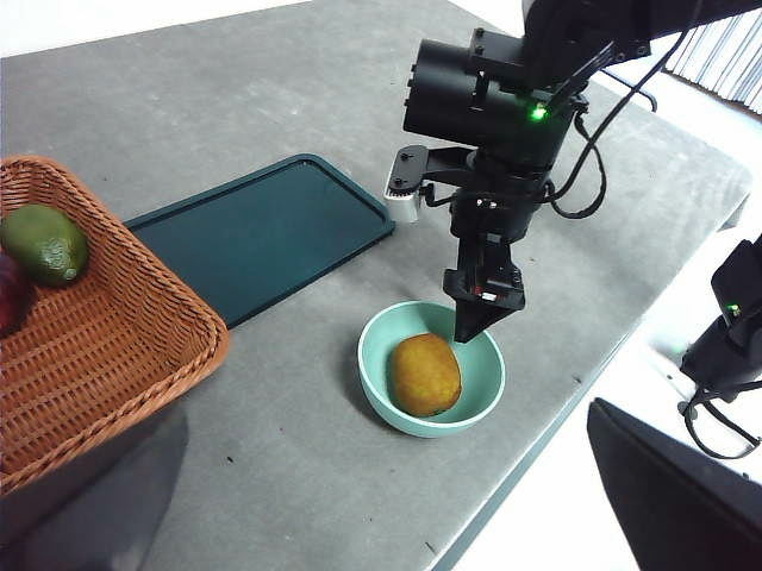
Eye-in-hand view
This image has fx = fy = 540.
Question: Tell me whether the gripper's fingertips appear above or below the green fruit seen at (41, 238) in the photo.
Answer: below

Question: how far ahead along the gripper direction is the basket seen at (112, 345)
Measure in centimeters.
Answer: approx. 28.6 centimeters

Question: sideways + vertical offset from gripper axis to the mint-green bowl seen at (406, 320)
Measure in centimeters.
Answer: 1.3 centimeters to the right; 12.3 centimeters down

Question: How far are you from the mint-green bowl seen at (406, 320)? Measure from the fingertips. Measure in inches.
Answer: approx. 13.8 inches

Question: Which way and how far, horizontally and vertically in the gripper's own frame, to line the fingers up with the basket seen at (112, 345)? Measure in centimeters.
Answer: 22.3 centimeters to the left; 12.6 centimeters down

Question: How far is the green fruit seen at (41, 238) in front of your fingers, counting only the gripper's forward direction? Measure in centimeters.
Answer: approx. 30.7 centimeters

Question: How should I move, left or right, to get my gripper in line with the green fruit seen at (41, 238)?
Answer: left

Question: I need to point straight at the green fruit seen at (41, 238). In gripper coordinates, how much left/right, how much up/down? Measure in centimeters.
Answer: 27.5 centimeters to the left; 4.3 centimeters down

